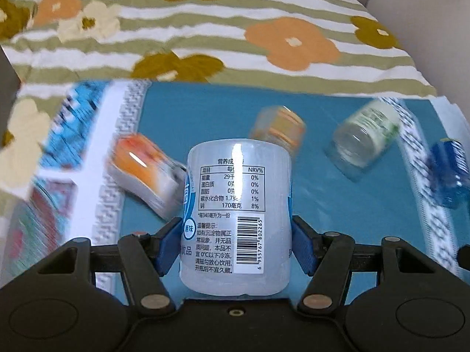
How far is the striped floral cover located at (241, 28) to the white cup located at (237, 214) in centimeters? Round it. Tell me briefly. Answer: Best guess: 79 centimetres.
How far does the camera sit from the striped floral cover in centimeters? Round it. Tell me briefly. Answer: Approximately 79 centimetres.
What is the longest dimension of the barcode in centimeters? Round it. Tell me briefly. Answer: About 2 centimetres.
